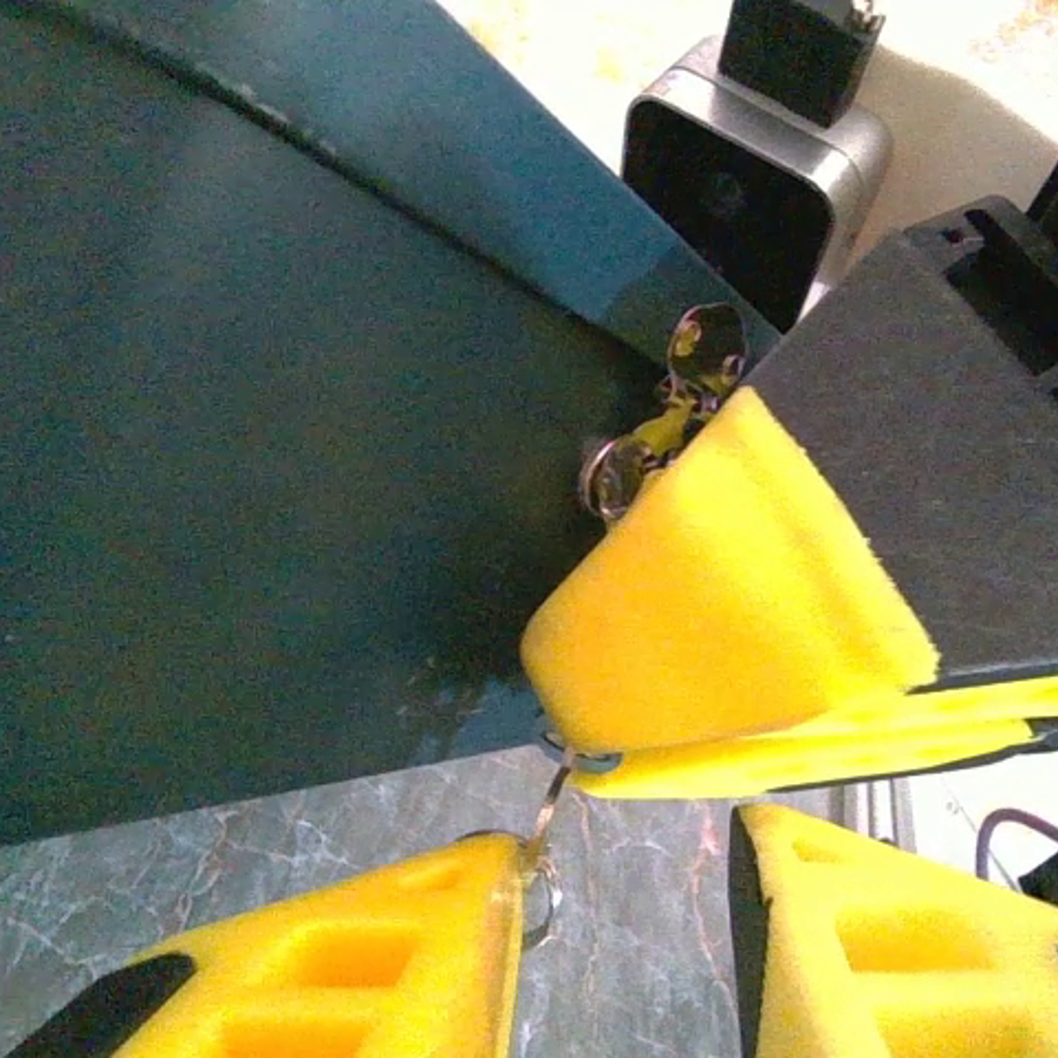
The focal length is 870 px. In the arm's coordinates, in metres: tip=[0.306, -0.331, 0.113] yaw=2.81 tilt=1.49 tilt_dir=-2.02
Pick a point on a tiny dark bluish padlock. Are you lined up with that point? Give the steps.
Tiny dark bluish padlock: pixel (580, 759)
Spot straight below the gripper: (624, 852)
Offset right in the image ≈ -0.005 m
Offset up in the image ≈ 0.011 m
Image right, in the arm's axes = (cos(yaw), sin(yaw)) = (cos(2.81), sin(2.81)) = (-0.946, 0.326)
Image up, in the arm's axes = (-sin(yaw), cos(yaw)) = (-0.326, -0.946)
Move = offset right * image right + offset up * image up = -0.005 * (-0.946, 0.326) + 0.011 * (-0.326, -0.946) = (0.001, -0.012) m
New position = tip + move = (0.306, -0.331) + (0.001, -0.012) = (0.307, -0.343) m
Length of the move = sqrt(0.001^2 + (-0.012)^2) = 0.012 m
Lined up (within 0.02 m)? 0.012 < 0.02, so yes
